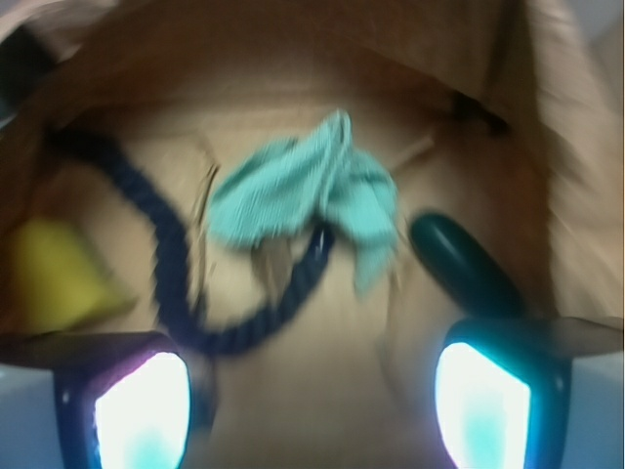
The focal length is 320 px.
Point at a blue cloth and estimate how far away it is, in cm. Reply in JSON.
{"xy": [308, 191], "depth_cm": 14.9}
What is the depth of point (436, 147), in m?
0.185
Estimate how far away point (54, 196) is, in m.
0.180
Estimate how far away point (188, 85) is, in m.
0.184
